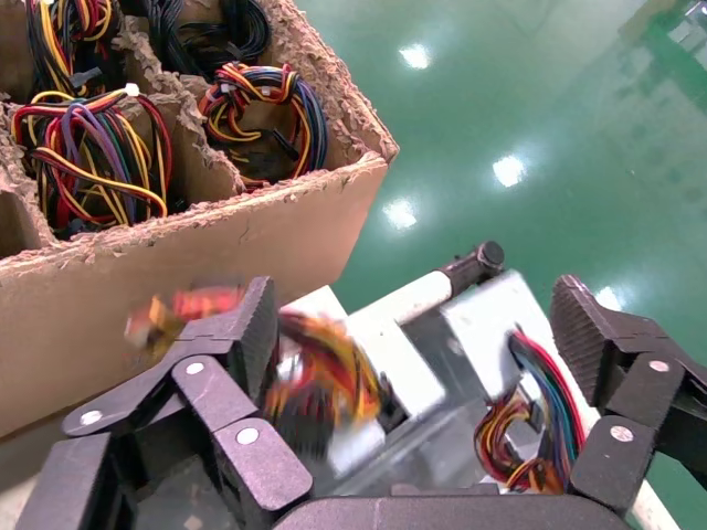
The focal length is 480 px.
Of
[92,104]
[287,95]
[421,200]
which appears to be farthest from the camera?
[421,200]

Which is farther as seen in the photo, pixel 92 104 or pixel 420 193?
pixel 420 193

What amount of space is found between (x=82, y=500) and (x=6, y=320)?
164mm

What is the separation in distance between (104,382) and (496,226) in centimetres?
151.9

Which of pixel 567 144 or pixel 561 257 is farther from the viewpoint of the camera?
pixel 567 144

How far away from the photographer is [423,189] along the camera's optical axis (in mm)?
1638

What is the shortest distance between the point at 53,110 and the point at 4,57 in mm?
105

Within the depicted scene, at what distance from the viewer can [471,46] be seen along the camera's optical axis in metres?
2.17

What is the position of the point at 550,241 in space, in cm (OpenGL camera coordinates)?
(70.7, 8.5, -168.7)

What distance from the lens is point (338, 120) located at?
1.059ft

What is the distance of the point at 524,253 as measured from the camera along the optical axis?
161.7 centimetres

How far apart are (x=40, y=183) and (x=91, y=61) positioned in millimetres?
93

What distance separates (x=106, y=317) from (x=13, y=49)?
174 mm

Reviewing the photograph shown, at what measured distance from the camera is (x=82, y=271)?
0.21 metres

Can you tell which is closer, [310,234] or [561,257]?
[310,234]

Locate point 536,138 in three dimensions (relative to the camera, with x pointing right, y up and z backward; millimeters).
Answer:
(766, 529, -1976)

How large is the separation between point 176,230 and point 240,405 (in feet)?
0.50

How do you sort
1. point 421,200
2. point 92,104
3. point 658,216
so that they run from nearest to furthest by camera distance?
point 92,104, point 421,200, point 658,216

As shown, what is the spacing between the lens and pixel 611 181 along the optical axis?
199.6cm

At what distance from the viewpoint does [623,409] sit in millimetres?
86

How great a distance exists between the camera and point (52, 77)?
0.812ft

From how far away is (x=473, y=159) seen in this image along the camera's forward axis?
1.79 meters

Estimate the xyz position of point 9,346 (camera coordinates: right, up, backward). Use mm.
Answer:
(-149, -35, -216)
